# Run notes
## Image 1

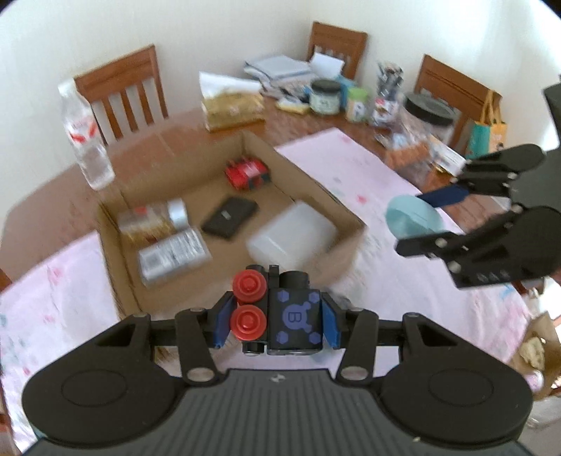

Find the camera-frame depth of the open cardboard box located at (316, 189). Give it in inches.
11.9
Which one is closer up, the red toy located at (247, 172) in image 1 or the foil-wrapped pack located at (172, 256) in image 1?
foil-wrapped pack
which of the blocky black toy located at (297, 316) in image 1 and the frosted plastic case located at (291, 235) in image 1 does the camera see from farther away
frosted plastic case
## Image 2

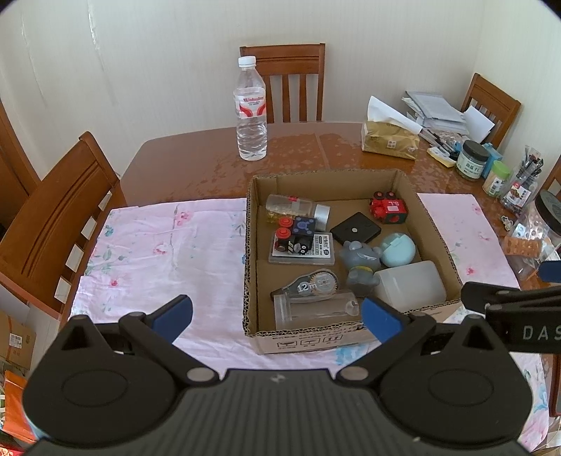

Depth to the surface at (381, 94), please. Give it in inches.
46.1
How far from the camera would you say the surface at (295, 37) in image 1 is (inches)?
47.9
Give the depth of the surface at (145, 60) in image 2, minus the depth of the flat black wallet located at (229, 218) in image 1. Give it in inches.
23.6
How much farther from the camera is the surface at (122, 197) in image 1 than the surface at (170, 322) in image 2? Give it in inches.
8.0
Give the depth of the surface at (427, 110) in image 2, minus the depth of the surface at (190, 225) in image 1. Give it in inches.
25.4
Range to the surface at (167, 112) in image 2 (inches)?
46.4
